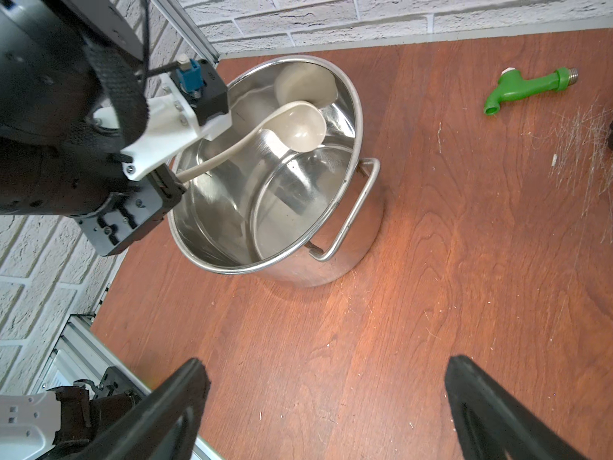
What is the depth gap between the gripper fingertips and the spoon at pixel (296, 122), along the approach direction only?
346 mm

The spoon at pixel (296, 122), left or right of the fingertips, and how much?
52 mm left

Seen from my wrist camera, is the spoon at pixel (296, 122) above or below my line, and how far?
45 mm up

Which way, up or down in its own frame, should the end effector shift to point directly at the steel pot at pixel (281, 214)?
down

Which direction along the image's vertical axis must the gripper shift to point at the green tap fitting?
up

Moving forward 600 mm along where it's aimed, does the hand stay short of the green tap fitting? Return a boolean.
false

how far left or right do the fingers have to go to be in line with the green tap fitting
260 mm right

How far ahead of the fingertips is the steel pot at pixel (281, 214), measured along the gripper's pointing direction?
359 mm

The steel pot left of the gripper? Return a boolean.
true

